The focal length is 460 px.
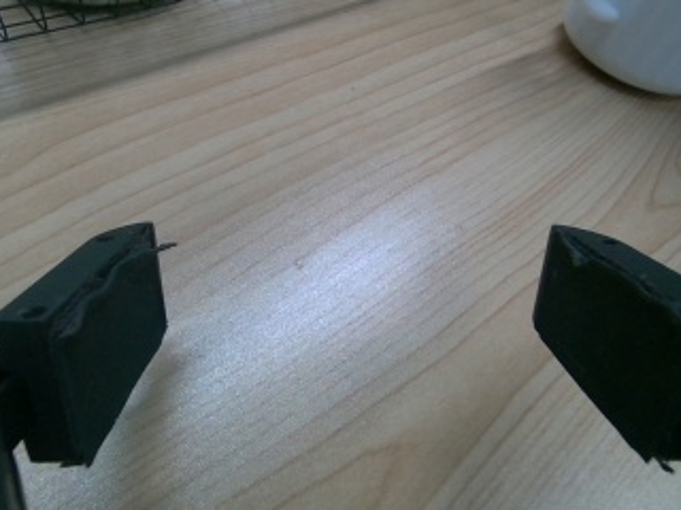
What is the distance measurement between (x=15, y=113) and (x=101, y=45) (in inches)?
1.69

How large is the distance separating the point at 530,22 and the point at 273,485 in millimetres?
247

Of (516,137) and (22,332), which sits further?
(516,137)

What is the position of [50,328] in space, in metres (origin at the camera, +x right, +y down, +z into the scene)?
(-0.041, 0.010, 0.062)

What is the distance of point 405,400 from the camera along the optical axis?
11.8cm

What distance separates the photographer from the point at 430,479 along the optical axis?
10.8 cm

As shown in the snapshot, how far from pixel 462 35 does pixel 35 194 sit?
0.192m

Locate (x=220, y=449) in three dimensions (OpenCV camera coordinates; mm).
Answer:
(-27, 44, 103)

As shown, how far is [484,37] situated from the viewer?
0.726ft

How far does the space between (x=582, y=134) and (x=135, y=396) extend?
191 millimetres

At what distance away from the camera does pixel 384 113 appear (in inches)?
6.93

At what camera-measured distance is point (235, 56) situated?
6.97 inches

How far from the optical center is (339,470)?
10.6cm

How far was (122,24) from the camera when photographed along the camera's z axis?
0.572 feet

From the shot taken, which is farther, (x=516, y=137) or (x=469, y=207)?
(x=516, y=137)

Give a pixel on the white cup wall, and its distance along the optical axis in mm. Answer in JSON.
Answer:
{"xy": [669, 41], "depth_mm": 193}

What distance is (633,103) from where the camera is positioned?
8.52 inches

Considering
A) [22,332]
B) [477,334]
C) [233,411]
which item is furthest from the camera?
[477,334]
